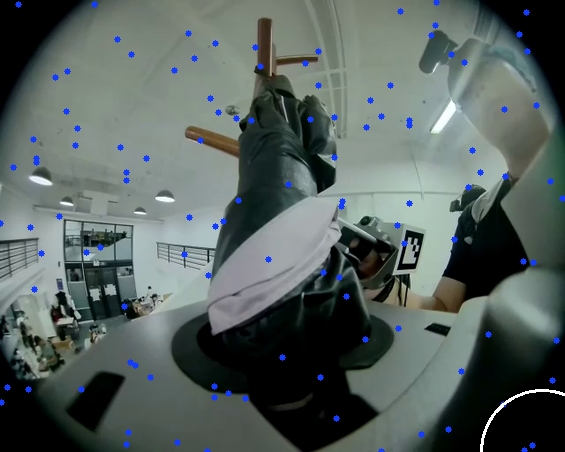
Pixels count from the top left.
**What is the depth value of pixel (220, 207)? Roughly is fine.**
about 4.0 meters

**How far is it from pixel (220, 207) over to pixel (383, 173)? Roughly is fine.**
about 4.4 meters

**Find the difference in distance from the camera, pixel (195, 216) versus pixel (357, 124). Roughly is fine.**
about 2.5 meters

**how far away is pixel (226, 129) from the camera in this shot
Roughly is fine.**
about 2.3 meters

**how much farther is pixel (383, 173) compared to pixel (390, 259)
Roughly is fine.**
about 2.1 meters

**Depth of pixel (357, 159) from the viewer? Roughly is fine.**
about 2.4 meters

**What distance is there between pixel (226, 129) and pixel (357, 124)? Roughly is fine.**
about 2.7 meters

